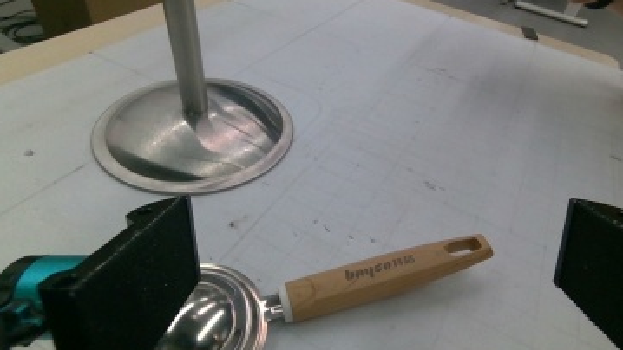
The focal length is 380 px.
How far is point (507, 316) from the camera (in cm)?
21.7
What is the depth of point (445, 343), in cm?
20.0
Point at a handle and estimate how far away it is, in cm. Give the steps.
Location: (361, 281)
Endpoints: (283, 304), (490, 246)
Apparent span = √((490 - 283)² + (304 - 246)²) = 215 px
Actual span ≈ 12.1 cm
Depth = focal length × actual span / apparent span = 380 × 12.1 / 215 = 21.4 cm
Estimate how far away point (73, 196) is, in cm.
23.7
